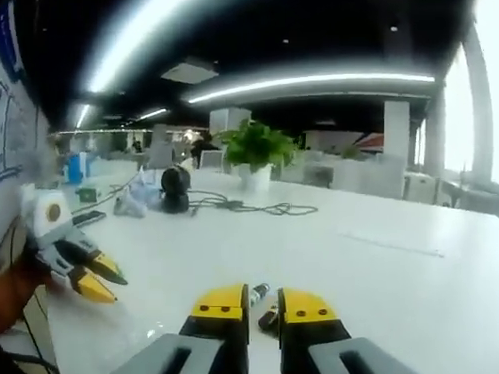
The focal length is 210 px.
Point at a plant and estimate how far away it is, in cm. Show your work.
Location: (257, 146)
Edges: (219, 133), (291, 160)
Size in the image = sqrt((291 - 219)^2 + (160 - 133)^2) = 77 px
Physical size ≈ 35.0 cm
Depth = focal length * physical size / size in the image = 210 * 35.0 / 77 = 95.5 cm
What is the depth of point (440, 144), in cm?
292.4
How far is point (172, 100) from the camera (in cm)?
494.9
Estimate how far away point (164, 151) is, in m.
4.04
